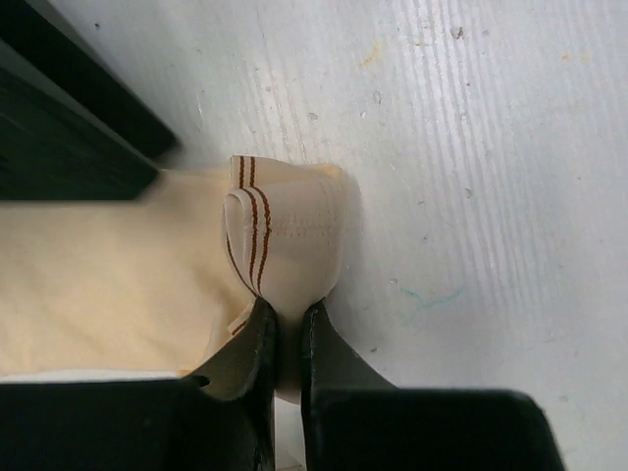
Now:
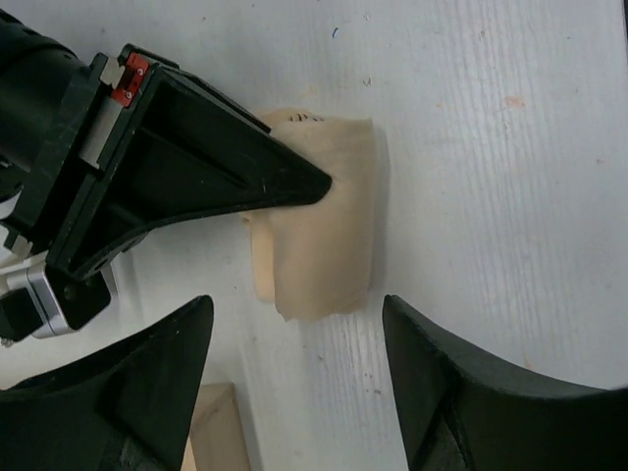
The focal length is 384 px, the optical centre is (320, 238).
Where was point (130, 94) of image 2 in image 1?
moved
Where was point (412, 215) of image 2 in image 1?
[537, 215]
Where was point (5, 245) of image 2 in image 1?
moved
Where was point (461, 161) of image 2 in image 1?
[601, 133]
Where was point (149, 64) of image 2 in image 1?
moved
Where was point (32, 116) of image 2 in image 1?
moved
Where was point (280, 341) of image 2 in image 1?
hidden
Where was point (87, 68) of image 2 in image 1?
moved
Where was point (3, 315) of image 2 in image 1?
moved
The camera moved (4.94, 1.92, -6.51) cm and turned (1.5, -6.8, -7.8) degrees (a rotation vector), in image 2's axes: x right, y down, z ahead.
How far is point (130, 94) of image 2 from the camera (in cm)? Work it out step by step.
In image 1: it moved, so can't triangulate
Depth by eye ≈ 14.2 cm
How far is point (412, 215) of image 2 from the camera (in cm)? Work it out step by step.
In image 1: (537, 215)
Lens distortion: small
Without the rotation = (537, 215) rotated by (-1.5, 6.8, 7.8) degrees = (602, 259)
Parallax in x = 602 - 412 = 190 px
Pixels from centre = 602 - 320 = 282 px
Depth = (focal length × move right - pixels from centre × move ahead) / parallax = (384 × 4.94 - 282 × (-6.51)) / 190 = (1896.96 - (-1835.82)) / 190 = 3732.78 / 190 = 19.6 cm
